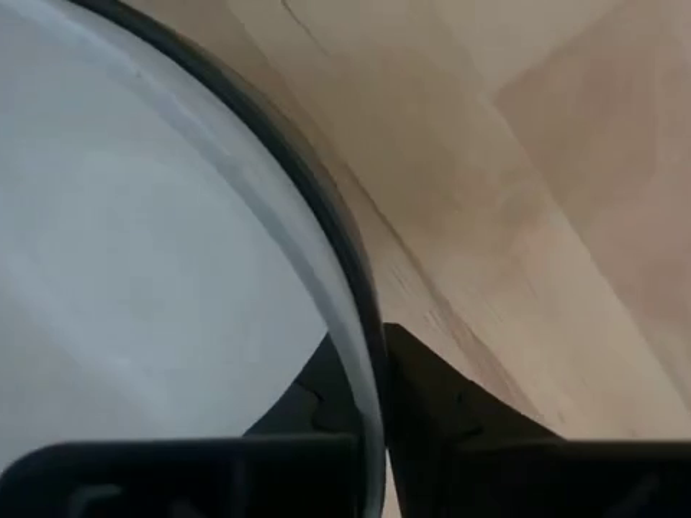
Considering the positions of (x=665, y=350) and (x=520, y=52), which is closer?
(x=520, y=52)

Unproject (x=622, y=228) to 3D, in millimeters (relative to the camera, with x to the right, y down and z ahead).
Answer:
(86, -10, 146)

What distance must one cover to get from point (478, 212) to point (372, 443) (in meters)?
0.094

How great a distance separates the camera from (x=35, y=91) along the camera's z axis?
0.105 metres

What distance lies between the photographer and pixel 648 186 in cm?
14.2

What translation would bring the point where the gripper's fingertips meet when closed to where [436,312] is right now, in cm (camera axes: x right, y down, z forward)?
(2.4, -0.1, 5.2)

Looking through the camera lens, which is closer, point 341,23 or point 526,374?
point 341,23

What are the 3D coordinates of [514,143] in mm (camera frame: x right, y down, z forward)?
(51, -35, 141)

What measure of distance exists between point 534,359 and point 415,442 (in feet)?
0.341

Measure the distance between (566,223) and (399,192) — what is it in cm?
5.3

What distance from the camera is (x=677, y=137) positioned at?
13.6 cm

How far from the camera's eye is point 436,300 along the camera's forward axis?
160mm

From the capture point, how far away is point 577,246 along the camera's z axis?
5.88 inches

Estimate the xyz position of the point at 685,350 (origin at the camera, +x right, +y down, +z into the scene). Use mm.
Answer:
(114, 31, 157)

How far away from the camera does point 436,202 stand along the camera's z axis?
149 millimetres

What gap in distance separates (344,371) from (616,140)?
0.373ft

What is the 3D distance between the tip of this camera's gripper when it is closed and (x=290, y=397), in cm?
4.4

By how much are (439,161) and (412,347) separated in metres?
0.074

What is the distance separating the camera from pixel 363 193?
0.151 metres

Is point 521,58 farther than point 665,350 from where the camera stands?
No

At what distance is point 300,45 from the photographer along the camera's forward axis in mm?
139

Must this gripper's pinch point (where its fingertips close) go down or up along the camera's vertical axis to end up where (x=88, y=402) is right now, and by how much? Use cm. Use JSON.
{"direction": "down", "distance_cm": 2.4}

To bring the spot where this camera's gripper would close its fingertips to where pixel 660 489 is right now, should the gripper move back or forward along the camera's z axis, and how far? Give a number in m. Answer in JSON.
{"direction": "back", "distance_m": 0.073}

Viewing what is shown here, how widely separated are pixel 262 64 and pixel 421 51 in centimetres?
4.7

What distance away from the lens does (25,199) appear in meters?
0.121
